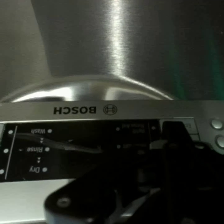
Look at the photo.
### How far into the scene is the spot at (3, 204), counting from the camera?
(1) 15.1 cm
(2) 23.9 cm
(1)

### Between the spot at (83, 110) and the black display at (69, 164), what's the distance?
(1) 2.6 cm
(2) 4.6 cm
(2)

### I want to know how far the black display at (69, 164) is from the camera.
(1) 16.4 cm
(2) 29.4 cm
(1)

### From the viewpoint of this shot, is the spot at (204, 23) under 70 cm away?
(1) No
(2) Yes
(2)

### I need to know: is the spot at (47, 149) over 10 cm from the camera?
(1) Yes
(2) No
(1)

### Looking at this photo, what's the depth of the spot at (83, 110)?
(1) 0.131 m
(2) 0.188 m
(2)

